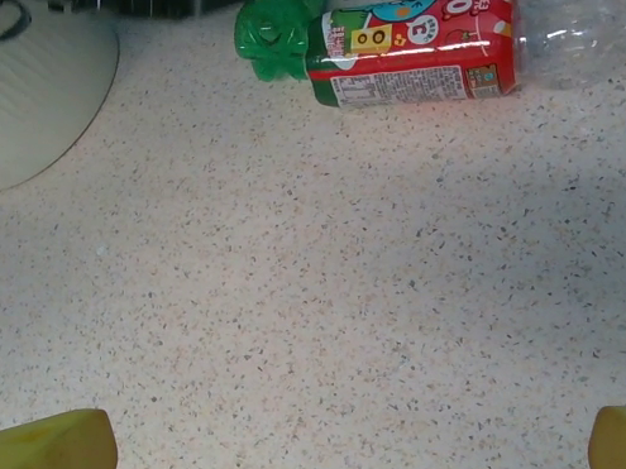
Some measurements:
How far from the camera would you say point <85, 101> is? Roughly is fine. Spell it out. forty-six centimetres
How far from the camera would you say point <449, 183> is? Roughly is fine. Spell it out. thirty centimetres
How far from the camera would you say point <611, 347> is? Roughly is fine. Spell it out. twenty-two centimetres
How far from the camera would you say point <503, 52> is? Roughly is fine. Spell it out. twenty-six centimetres
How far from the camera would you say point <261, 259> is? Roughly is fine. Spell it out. thirty-three centimetres
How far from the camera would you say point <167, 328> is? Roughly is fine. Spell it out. thirty-four centimetres
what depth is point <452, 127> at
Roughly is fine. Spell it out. thirty-one centimetres
